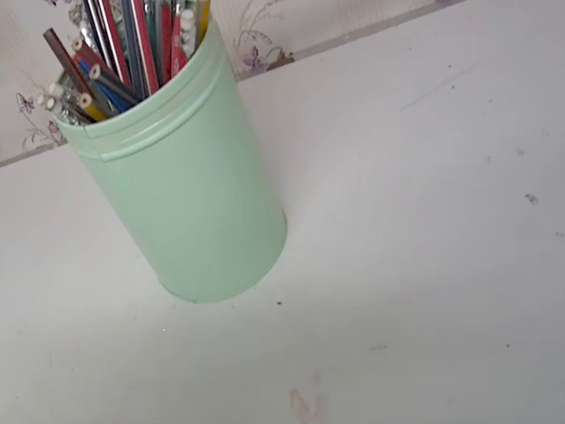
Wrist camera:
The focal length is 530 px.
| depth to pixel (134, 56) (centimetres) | 33.3 |
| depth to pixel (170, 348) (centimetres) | 36.0 |
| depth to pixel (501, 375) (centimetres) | 30.6 |
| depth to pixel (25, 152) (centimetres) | 62.6 |
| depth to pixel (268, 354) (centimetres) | 34.1 |
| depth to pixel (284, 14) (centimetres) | 56.2 |
